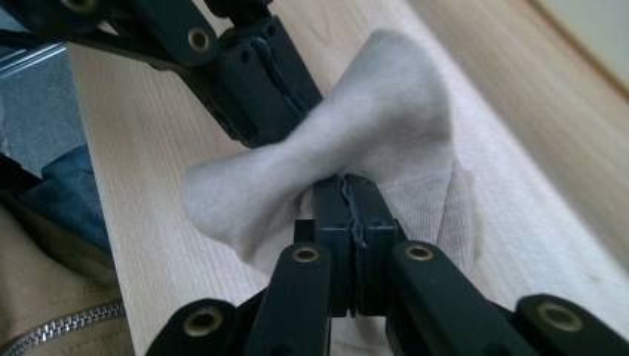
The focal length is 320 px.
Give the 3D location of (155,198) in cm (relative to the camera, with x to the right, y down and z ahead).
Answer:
(-6.9, 0.9, 14.0)

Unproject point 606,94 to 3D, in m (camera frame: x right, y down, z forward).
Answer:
(0.117, -0.034, 0.128)

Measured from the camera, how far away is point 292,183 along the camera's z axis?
0.088 meters

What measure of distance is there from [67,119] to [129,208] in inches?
43.57

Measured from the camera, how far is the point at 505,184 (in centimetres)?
12.3

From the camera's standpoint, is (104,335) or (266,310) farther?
(104,335)

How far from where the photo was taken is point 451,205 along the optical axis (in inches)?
4.05

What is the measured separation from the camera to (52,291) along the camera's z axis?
0.158 meters

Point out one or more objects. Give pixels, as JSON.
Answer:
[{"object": "grey sock", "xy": [370, 125]}]

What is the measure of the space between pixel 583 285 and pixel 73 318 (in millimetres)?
214

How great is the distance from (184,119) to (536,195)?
15.1cm

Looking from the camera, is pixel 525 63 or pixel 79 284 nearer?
pixel 525 63

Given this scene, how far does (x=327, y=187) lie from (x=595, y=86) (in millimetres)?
126

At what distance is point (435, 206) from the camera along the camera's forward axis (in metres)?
0.099

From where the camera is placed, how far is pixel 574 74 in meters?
0.133

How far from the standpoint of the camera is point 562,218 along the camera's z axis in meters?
0.116

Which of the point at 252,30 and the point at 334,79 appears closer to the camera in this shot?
the point at 252,30

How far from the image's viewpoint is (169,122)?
152 millimetres
